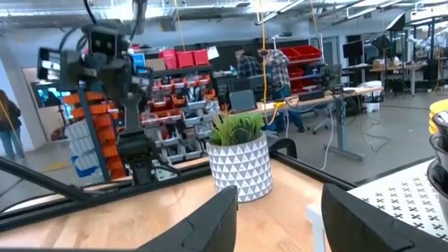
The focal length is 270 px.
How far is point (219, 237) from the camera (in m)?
0.072
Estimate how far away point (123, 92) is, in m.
0.486
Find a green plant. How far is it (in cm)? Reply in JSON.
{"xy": [236, 130], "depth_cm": 54.2}
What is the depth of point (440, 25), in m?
4.929
